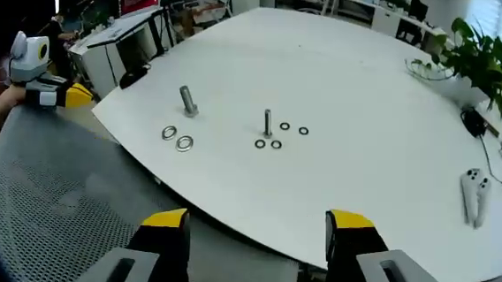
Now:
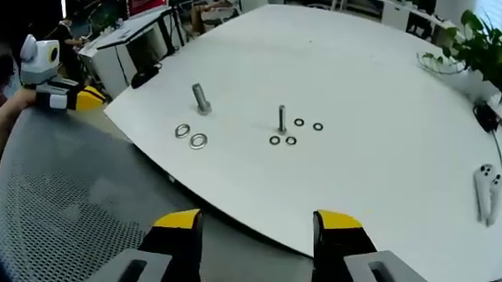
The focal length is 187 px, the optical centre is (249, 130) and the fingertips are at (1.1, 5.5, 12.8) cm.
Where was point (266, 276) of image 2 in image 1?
[252, 278]
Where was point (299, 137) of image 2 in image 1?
[284, 141]
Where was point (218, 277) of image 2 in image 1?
[205, 279]
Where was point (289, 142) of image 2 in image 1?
[274, 146]
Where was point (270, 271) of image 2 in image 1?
[255, 274]
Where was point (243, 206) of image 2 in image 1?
[230, 209]
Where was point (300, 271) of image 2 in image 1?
[285, 274]
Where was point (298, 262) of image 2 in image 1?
[282, 264]
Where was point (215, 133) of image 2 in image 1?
[202, 136]
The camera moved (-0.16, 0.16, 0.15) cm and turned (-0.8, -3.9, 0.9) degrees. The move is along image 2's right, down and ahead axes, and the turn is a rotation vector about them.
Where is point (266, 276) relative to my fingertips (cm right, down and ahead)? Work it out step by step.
Match in image 1: (252, 278)
Lens distortion: too large to triangulate
Depth: about 17.1 cm
Right of the camera: about 2.0 cm
Down from the camera: about 17.2 cm
Offset = (right, down, depth) - fingertips = (2.0, 17.2, 17.1) - (1.1, 5.5, 12.8) = (0.9, 11.7, 4.3) cm
If I closed now, would that point be between the fingertips? no
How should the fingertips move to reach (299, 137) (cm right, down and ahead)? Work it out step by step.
Match in image 1: (284, 141)
Lens distortion: small
Without the rotation = (284, 141) rotated by (0.8, 3.9, -0.9) degrees = (297, 138)
Disparity in x = 297 - 299 = -2 px, too small to triangulate
Depth: about 32.3 cm
Right of the camera: about 8.8 cm
Down from the camera: about 1.2 cm
Offset = (right, down, depth) - fingertips = (8.8, 1.2, 32.3) - (1.1, 5.5, 12.8) = (7.7, -4.3, 19.5) cm
If I closed now, would that point be between the fingertips? no
